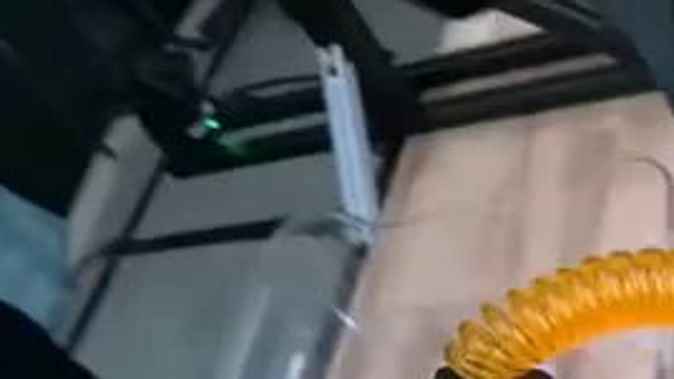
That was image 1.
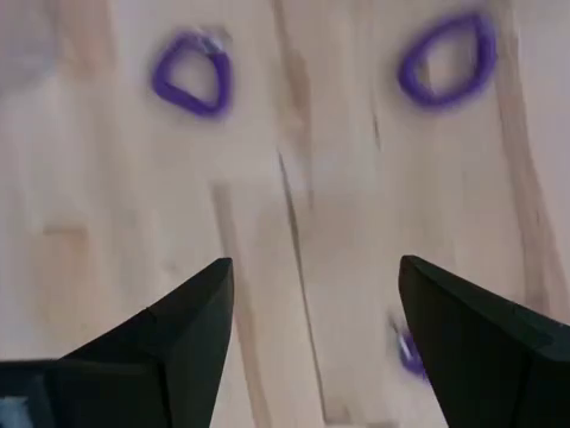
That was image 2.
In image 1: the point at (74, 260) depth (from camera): 271 cm
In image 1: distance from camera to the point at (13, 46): 276 cm
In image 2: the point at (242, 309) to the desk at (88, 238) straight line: 11 cm
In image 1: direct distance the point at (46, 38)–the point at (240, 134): 227 cm
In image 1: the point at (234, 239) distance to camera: 232 cm
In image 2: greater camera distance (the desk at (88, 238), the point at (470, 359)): the desk at (88, 238)
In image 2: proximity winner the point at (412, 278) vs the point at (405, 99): the point at (412, 278)
